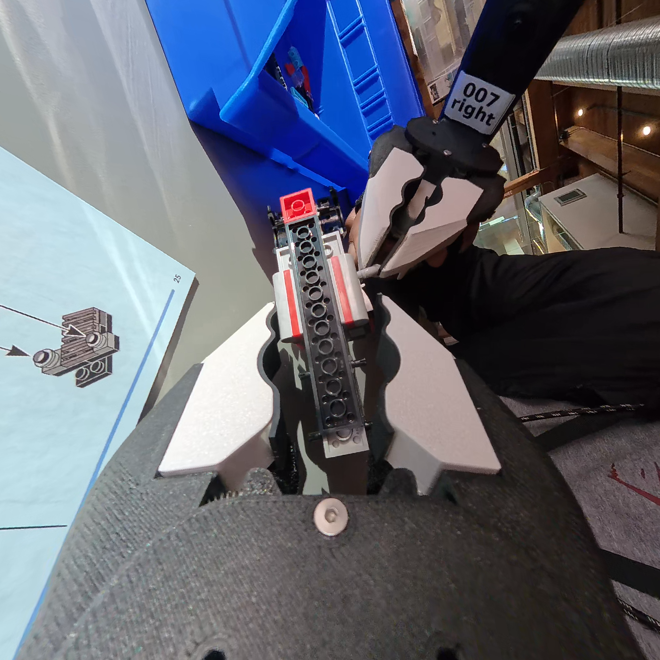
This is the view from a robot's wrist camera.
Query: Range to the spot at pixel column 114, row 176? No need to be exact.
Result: around 11 cm
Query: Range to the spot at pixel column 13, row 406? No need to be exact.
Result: around 7 cm
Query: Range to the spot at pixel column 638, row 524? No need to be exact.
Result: around 21 cm
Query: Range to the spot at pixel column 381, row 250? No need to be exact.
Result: around 15 cm
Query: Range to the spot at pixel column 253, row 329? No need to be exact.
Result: around 11 cm
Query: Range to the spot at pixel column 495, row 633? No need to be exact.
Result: around 4 cm
